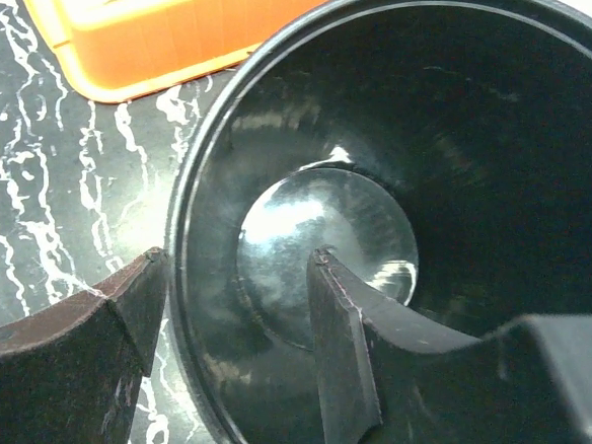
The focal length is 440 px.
fingertip plane to the black bucket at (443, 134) (cm): 14.8
required lateral move for the black bucket: right
